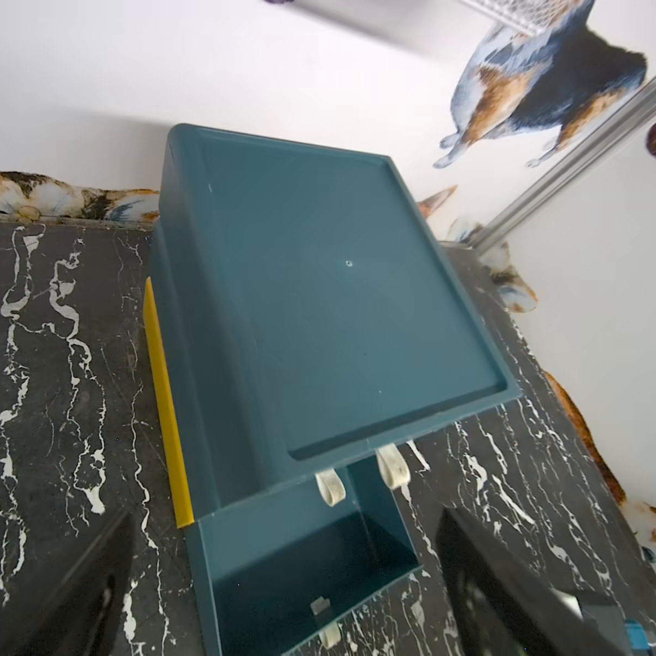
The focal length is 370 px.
1. What is the Euclidean distance from the gripper fingertips to the yellow strip, in centimeters?
About 21.5cm.
